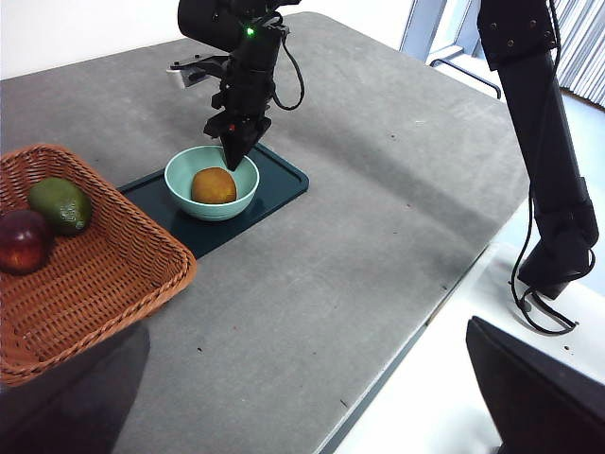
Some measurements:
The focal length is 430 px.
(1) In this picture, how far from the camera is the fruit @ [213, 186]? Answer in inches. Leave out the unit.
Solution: 22.2
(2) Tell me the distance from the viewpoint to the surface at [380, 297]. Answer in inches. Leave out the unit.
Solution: 21.3
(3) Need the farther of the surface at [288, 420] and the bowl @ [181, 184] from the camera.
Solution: bowl @ [181, 184]
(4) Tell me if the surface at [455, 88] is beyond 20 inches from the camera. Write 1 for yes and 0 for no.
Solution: 1
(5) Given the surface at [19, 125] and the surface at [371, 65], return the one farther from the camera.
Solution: surface at [371, 65]
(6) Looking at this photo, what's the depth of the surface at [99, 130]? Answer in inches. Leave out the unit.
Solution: 27.1
